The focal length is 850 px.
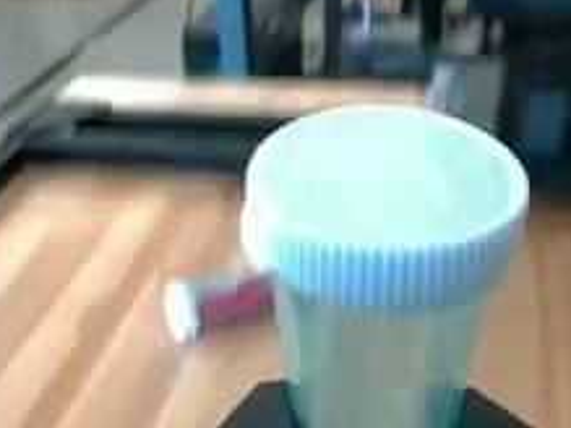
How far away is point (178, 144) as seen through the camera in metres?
0.612

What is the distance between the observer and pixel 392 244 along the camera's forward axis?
6.9 cm

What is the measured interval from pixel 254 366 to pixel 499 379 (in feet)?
0.385

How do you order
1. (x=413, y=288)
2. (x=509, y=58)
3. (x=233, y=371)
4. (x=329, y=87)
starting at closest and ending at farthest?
1. (x=413, y=288)
2. (x=233, y=371)
3. (x=509, y=58)
4. (x=329, y=87)

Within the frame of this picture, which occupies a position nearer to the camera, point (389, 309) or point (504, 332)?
point (389, 309)

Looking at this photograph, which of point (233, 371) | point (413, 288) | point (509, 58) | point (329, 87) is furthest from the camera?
point (329, 87)

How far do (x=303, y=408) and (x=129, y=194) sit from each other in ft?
1.665

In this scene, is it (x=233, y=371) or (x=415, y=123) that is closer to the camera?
(x=415, y=123)

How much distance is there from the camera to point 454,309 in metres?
0.074

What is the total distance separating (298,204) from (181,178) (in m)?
0.531

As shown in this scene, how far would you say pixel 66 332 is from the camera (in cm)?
44.1

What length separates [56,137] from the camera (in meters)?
0.629

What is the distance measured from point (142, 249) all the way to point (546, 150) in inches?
10.38

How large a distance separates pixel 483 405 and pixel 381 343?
2.7 cm

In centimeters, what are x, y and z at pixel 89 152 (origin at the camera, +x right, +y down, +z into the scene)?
(-14.0, -4.3, 61.8)

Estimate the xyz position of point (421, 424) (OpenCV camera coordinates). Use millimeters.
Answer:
(14, 21, 84)

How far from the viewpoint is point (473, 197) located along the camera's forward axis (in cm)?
7.4

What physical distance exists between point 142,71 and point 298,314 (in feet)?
10.512

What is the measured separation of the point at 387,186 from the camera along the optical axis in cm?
7.5

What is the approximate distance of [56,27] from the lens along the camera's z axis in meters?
3.753

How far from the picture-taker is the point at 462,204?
0.073m

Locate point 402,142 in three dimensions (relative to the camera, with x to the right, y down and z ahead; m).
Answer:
(0.011, -0.007, 0.080)
